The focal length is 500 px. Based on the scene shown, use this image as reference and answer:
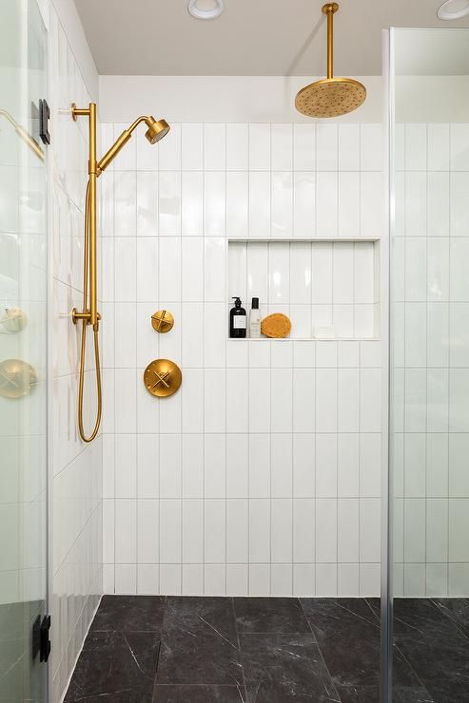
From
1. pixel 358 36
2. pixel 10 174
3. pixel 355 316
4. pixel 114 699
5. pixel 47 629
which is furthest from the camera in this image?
pixel 355 316

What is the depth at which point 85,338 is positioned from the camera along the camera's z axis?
1836 mm

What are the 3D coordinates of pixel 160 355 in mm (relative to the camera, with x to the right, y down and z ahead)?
(-347, 20, 2328)

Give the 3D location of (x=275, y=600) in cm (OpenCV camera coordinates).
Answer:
(19, 115, 229)

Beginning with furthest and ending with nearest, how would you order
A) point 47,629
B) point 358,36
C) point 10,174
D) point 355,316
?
point 355,316, point 358,36, point 47,629, point 10,174

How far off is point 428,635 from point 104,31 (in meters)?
2.30

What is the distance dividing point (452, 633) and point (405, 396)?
0.49 metres

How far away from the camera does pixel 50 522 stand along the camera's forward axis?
139 cm

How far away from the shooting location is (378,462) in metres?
2.36

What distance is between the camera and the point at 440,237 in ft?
3.41

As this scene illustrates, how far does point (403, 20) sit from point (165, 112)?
1.07 metres

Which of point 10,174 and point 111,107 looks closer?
point 10,174

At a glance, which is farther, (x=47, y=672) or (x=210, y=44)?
(x=210, y=44)

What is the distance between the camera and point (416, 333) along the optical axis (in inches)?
41.6

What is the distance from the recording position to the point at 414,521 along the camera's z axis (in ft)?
3.50

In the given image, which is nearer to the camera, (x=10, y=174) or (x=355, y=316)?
(x=10, y=174)

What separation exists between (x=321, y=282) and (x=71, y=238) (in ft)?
3.90

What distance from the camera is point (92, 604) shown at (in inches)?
83.0

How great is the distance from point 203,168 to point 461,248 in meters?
1.57

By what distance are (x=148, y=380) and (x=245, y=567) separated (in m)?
0.99

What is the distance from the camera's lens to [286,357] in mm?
2338

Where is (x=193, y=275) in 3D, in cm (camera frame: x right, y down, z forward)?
(-19, -36, 232)

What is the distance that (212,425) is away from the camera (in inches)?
92.0
